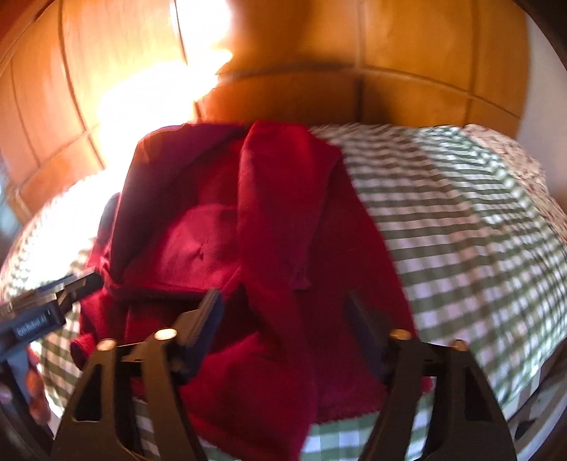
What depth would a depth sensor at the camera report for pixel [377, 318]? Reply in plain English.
Seen from the camera, pixel [377, 318] lies at a depth of 8 cm.

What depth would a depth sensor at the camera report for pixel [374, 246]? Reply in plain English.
Seen from the camera, pixel [374, 246] lies at a depth of 19 cm.

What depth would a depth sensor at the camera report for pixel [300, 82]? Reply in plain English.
Seen from the camera, pixel [300, 82] lies at a depth of 41 cm.

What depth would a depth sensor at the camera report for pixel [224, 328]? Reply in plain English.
Seen from the camera, pixel [224, 328] lies at a depth of 14 cm.

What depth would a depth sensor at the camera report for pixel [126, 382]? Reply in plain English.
Seen from the camera, pixel [126, 382] lies at a depth of 5 cm.

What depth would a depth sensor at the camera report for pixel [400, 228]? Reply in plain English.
Seen from the camera, pixel [400, 228] lies at a depth of 22 cm.

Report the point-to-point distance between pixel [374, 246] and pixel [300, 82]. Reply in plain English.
From pixel [374, 246] to pixel [300, 82] it is 42 cm.

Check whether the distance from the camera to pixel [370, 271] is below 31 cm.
Yes.

